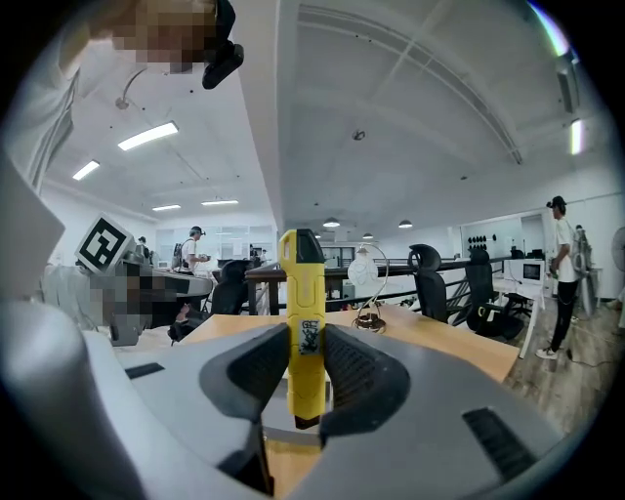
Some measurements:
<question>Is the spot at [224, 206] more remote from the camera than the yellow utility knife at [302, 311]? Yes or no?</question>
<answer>Yes.</answer>
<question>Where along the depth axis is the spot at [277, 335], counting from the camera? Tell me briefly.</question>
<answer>0.3 feet or so.</answer>
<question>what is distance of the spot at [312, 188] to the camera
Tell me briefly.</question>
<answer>The spot at [312, 188] sits about 14.4 feet away.</answer>
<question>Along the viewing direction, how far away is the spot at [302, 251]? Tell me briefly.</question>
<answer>Estimated at 0.3 feet.</answer>
